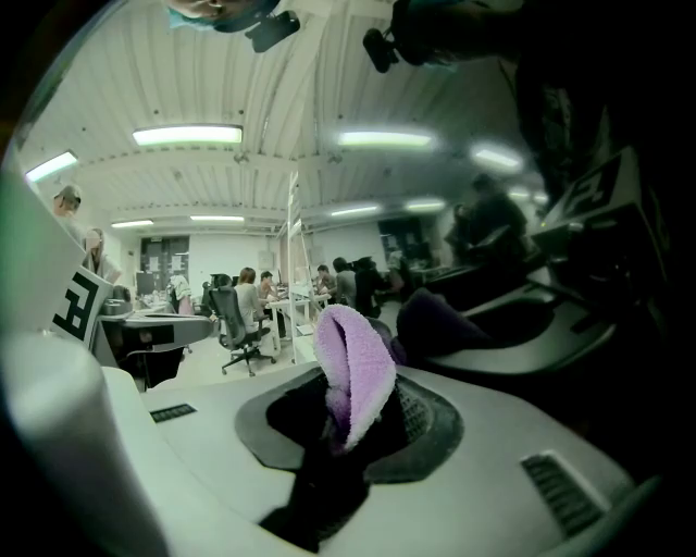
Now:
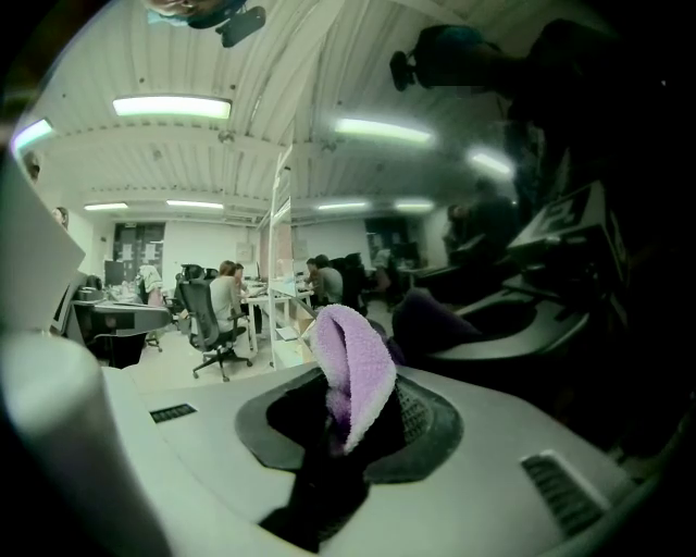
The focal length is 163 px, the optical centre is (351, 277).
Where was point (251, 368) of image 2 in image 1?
[275, 365]
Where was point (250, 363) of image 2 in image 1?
[274, 361]
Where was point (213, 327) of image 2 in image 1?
[240, 329]
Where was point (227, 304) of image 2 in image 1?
[250, 308]
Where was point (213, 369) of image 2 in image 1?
[240, 366]
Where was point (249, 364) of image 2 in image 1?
[273, 362]
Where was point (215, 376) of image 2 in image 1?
[243, 373]
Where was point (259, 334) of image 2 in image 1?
[282, 335]
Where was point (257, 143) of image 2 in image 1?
[269, 160]
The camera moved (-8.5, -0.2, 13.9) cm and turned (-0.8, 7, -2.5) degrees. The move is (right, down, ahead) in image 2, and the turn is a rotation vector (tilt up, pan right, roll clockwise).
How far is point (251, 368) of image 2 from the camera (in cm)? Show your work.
Same point in image 1: (275, 365)
Lens distortion: too large to triangulate
Depth by eye ~ 171.2 cm
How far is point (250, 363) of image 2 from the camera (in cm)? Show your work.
Same point in image 1: (274, 361)
Lens distortion: too large to triangulate
Depth by eye ~ 178.3 cm
